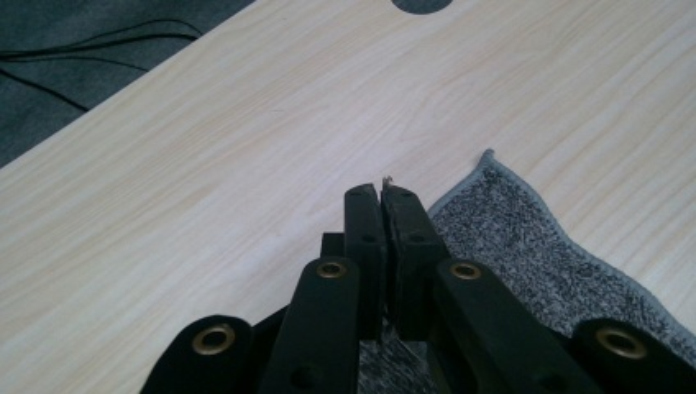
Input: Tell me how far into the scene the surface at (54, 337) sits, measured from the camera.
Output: 20.2 centimetres
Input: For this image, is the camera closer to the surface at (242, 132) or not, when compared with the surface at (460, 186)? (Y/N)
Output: N
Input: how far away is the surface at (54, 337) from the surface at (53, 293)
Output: 2.6 centimetres
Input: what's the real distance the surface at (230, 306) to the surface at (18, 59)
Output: 150.1 centimetres
